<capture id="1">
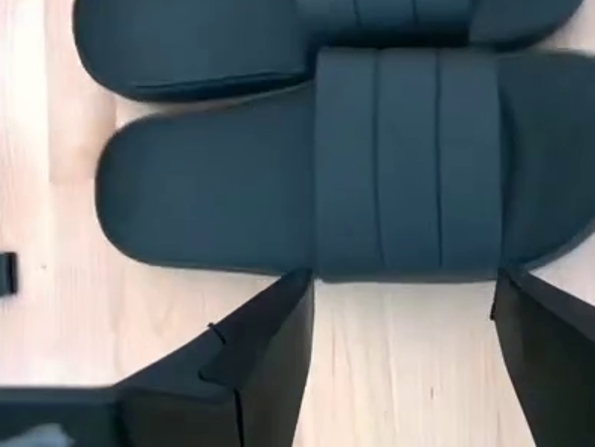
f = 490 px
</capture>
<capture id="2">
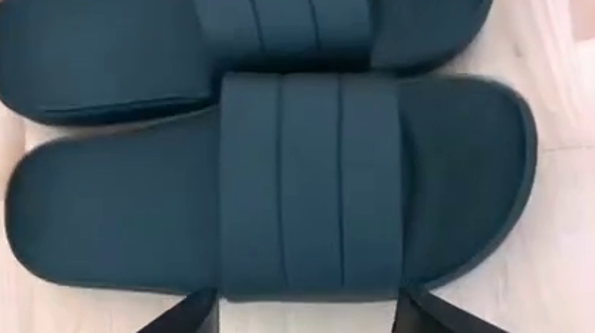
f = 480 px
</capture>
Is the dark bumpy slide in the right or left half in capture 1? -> left
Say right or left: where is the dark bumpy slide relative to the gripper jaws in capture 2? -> left
